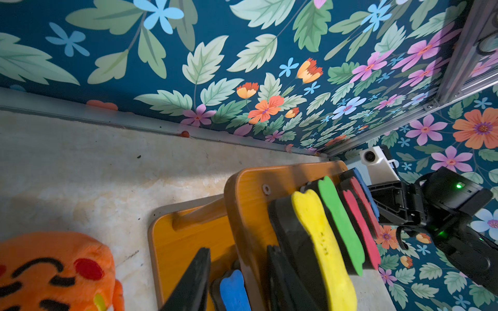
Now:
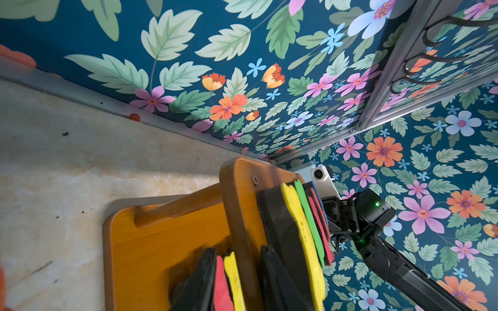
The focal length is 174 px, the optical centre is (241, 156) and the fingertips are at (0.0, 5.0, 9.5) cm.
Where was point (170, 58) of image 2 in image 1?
[207, 80]
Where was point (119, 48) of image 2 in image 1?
[168, 83]
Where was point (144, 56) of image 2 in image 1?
[187, 83]
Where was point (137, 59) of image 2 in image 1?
[181, 87]
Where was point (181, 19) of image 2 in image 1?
[212, 46]
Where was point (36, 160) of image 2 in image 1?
[124, 179]
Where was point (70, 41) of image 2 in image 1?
[136, 87]
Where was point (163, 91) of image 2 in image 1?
[204, 107]
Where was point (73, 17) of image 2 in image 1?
[135, 69]
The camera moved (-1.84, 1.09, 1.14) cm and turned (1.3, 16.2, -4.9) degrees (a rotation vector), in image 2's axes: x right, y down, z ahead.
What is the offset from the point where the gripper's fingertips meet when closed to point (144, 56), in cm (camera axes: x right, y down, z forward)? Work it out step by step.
Match in image 1: (187, 83)
Lens distortion: small
Corrected for the turn = (187, 83) rotated by (-1.3, -16.2, 4.9) degrees = (135, 71)
Parallax in y = 71 − 56 = 15 px
Pixels from centre = 71 − 156 = -85 px
Depth = (focal length × move down − pixels from centre × move ahead) ÷ parallax = (174 × 1.09 − (-85) × 1.14) ÷ 15 = (189.66 − (-96.9)) ÷ 15 = 286.56 ÷ 15 = 19.1 cm
Right of the camera ≈ -10.6 cm
Down from the camera ≈ -10.4 cm
Offset = (right, down, depth) − fingertips = (-10.6, -10.4, 19.1) − (0.0, 5.0, 9.5) = (-10.6, -15.4, 9.6) cm
Would the fingertips close on that exact spot? no
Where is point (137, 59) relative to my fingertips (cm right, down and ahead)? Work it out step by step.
Match in image 1: (181, 87)
Lens distortion: small
Corrected for the turn = (181, 87) rotated by (-1.3, -16.2, 4.9) degrees = (127, 74)
Parallax in y = 74 − 59 = 15 px
Pixels from centre = 74 − 156 = -82 px
Depth = (focal length × move down − pixels from centre × move ahead) ÷ parallax = (174 × 1.09 − (-82) × 1.14) ÷ 15 = (189.66 − (-93.48)) ÷ 15 = 283.14 ÷ 15 = 18.9 cm
Right of the camera ≈ -11.3 cm
Down from the camera ≈ -10.0 cm
Offset = (right, down, depth) − fingertips = (-11.3, -10.0, 18.9) − (0.0, 5.0, 9.5) = (-11.3, -15.0, 9.4) cm
Would the fingertips close on that exact spot? no
